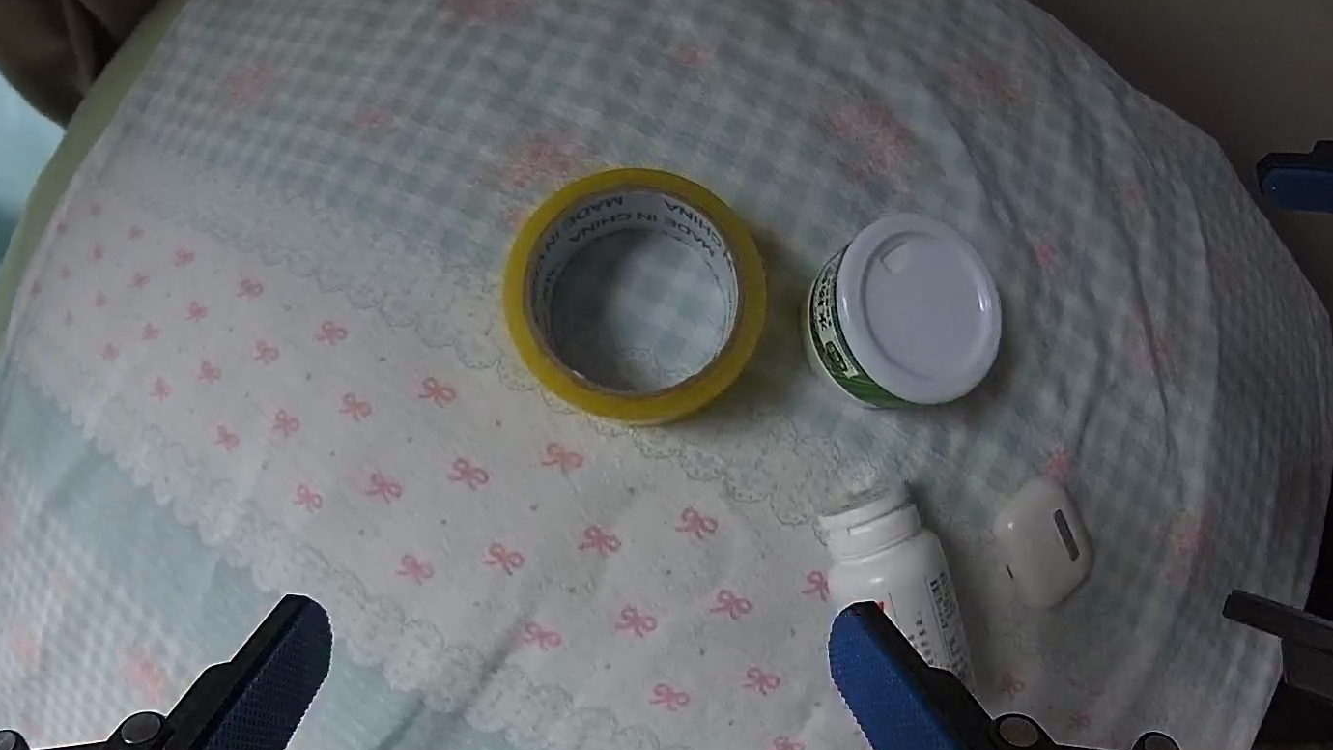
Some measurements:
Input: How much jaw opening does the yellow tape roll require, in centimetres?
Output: Somewhere near 9.4 cm.
